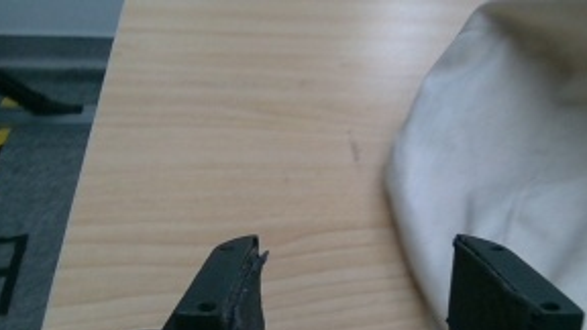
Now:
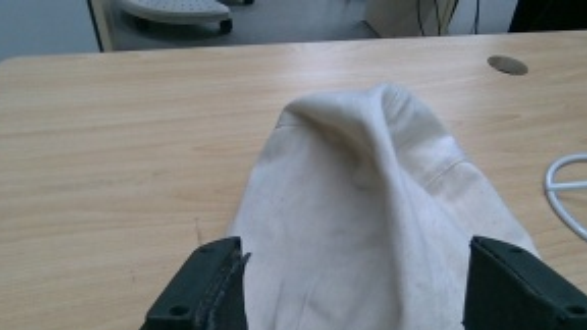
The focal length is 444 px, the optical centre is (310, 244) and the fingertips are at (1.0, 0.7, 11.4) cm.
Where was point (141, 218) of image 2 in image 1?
[290, 123]
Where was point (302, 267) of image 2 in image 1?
[495, 184]
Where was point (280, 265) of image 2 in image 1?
[463, 181]
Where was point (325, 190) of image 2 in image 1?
[520, 104]
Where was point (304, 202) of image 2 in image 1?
[494, 116]
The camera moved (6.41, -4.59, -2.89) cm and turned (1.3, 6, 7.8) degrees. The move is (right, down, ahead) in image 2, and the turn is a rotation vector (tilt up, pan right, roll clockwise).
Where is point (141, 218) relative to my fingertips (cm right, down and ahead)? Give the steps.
Match in image 1: (290, 123)
Lens distortion: small
Corrected for the turn = (290, 123) rotated by (-1.3, -6, -7.8) degrees = (228, 139)
Shift in x = 228 - 141 = 87 px
Pixels from centre = 228 - 310 = -82 px
Depth = (focal length · move right - pixels from centre · move ahead) / shift = (444 · 6.41 - (-82) · (-2.89)) / 87 = (2846.04 - 236.98) / 87 = 2609.06 / 87 = 30.0 cm
Right of the camera = (x - centre x) · depth / focal length = (141 - 310) · 30.0 / 444 = -11.4 cm
Down from the camera = (y - centre y) · depth / focal length = (218 - 244) · 30.0 / 444 = -1.8 cm
Offset = (right, down, depth) - fingertips = (-11.4, -1.8, 30.0) - (1.0, 0.7, 11.4) = (-12.4, -2.5, 18.6) cm
Between the fingers? no
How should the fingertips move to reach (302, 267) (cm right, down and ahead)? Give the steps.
Match in image 1: (495, 184)
Lens distortion: small
Corrected for the turn = (495, 184) rotated by (-1.3, -6, -7.8) degrees = (434, 176)
Shift in x = 434 - 302 = 132 px
Pixels from centre = 434 - 310 = 124 px
Depth = (focal length · move right - pixels from centre · move ahead) / shift = (444 · 6.41 - 124 · (-2.89)) / 132 = (2846.04 - (-358.36)) / 132 = 3204.4 / 132 = 24.3 cm
Right of the camera = (x - centre x) · depth / focal length = (302 - 310) · 24.3 / 444 = -0.4 cm
Down from the camera = (y - centre y) · depth / focal length = (267 - 244) · 24.3 / 444 = 1.3 cm
Offset = (right, down, depth) - fingertips = (-0.4, 1.3, 24.3) - (1.0, 0.7, 11.4) = (-1.4, 0.6, 12.9) cm
Between the fingers? no
